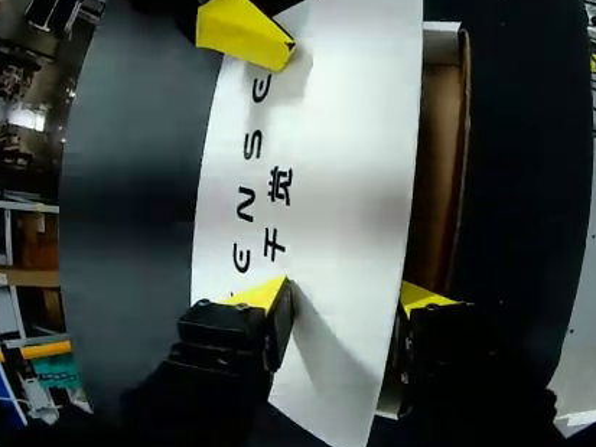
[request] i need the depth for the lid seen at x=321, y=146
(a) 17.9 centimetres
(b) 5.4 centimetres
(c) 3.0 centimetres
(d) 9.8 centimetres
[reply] (d)
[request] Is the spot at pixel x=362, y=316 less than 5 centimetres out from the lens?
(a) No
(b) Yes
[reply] (a)
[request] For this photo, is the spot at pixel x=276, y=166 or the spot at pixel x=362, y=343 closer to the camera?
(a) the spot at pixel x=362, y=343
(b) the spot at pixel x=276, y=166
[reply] (a)
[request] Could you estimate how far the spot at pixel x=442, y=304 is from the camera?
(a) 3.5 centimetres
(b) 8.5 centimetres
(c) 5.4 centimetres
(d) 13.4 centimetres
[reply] (b)
